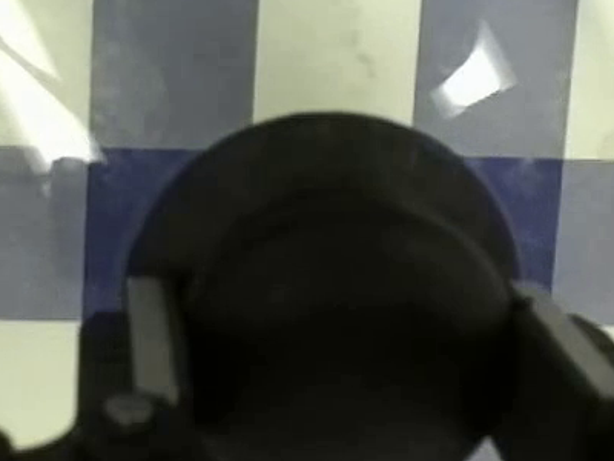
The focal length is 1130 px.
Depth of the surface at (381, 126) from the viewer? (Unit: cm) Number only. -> 17.9
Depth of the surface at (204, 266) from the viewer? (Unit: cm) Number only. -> 15.8
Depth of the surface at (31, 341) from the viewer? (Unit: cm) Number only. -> 27.7
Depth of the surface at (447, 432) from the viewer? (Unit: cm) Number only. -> 16.0
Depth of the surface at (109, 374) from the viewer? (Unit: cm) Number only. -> 13.9
